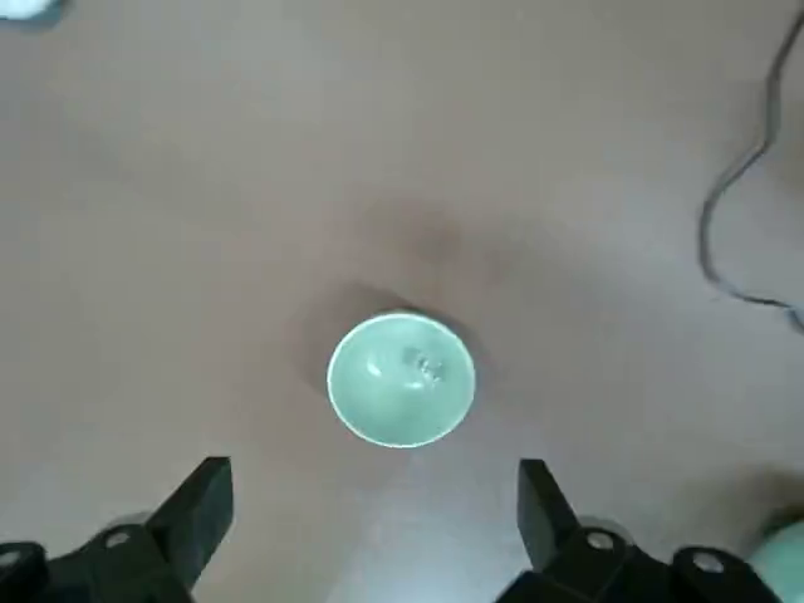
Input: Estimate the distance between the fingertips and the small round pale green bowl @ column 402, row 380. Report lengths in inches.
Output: about 11.4 inches
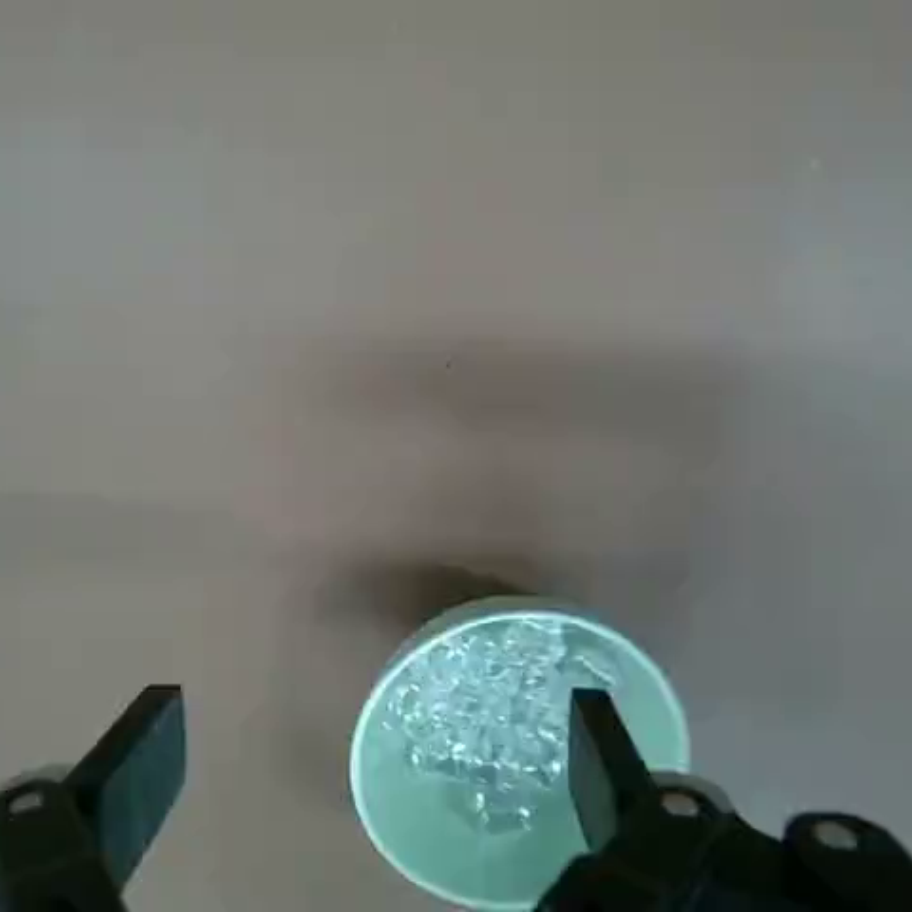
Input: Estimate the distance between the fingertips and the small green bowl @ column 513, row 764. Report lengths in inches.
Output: about 6.1 inches
